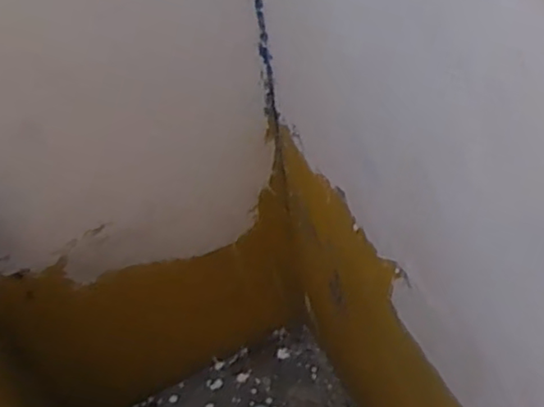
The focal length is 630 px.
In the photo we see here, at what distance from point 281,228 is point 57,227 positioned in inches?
18.73

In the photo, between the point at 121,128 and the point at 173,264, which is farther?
the point at 173,264

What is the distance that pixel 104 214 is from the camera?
1.260 m

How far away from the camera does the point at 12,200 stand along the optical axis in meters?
1.144

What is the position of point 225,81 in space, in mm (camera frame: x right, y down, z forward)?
(-87, -252, 1357)

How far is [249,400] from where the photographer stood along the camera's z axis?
64.02 inches

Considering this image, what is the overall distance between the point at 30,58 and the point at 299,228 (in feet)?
2.097

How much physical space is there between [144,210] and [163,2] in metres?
0.401

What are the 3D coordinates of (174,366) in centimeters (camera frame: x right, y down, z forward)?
(-22.9, 40.5, 161.3)

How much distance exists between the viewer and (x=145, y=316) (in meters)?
1.468

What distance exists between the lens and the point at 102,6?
46.86 inches

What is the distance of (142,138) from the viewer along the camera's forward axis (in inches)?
50.79

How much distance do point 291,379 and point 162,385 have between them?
12.61 inches

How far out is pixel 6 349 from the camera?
1308mm

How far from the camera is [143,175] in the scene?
4.287ft

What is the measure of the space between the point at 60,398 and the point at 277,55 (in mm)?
878

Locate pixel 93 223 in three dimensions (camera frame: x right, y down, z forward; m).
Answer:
(-0.318, 0.040, 1.242)

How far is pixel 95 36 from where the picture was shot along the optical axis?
119.8cm

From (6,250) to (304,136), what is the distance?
1.821 ft
